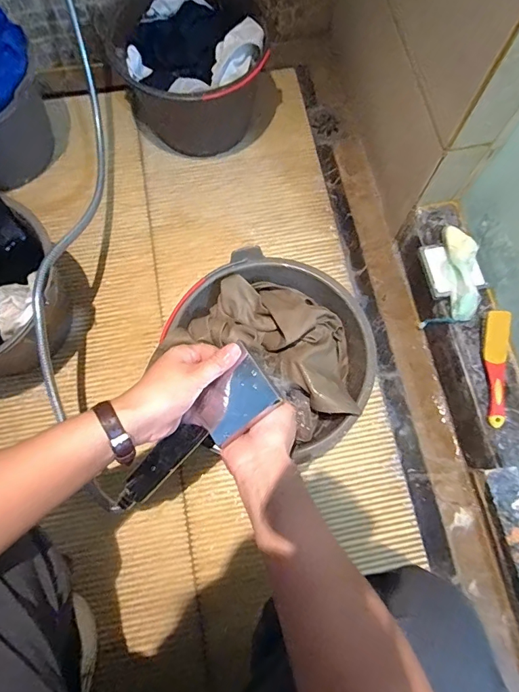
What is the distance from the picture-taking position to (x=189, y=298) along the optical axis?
57.8cm

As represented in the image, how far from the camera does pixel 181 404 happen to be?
0.40 m

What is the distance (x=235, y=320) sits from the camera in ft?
1.89

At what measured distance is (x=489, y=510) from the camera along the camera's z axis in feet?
2.10

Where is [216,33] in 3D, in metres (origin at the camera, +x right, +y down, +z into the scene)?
(-0.072, -0.525, 0.721)

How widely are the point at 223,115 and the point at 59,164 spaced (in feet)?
1.05

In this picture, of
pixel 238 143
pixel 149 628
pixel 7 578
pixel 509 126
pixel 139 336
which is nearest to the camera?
pixel 7 578

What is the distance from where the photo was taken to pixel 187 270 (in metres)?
0.77

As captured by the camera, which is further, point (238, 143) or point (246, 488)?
point (238, 143)

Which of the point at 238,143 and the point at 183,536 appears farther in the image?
the point at 238,143

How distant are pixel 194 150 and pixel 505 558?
0.86 metres

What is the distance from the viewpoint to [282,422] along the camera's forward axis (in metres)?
0.41

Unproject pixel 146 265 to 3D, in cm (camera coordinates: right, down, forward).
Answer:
(-20.5, -14.5, 77.7)

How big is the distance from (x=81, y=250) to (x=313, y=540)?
0.64 m

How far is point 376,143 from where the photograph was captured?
30.26 inches

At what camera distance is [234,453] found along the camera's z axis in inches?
16.09

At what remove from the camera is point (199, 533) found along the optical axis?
0.65 meters

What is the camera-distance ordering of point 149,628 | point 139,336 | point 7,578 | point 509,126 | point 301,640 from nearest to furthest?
point 301,640 → point 7,578 → point 509,126 → point 149,628 → point 139,336

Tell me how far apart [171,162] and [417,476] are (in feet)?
2.36

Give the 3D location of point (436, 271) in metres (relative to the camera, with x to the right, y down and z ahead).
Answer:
(0.268, -0.113, 0.653)

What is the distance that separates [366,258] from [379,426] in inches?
12.03

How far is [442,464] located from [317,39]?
83.8 cm
